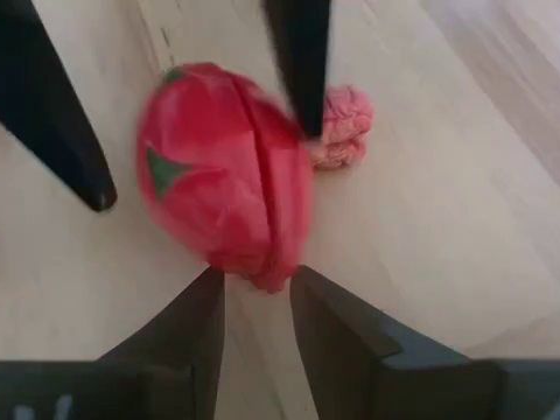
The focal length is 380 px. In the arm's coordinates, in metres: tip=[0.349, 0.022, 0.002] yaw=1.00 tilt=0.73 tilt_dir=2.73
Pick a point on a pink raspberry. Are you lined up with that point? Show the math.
Pink raspberry: pixel (347, 121)
Where the gripper would land if it went straight down: (263, 277)
Offset right in the image ≈ 0.028 m
Offset up in the image ≈ 0.047 m
Image right, in the arm's axes = (cos(yaw), sin(yaw)) = (cos(1.00), sin(1.00)) = (0.540, 0.841)
Image up, in the arm's axes = (-sin(yaw), cos(yaw)) = (-0.841, 0.540)
Move = offset right · image right + offset up · image up = 0.028 · (0.540, 0.841) + 0.047 · (-0.841, 0.540) = (-0.024, 0.049) m
Target = tip + move = (0.349, 0.022) + (-0.024, 0.049) = (0.325, 0.071) m
Distance to move = √((-0.024)² + 0.049²) = 0.055 m
Lined up (within 0.02 m)? 0.055 ≥ 0.02, so no
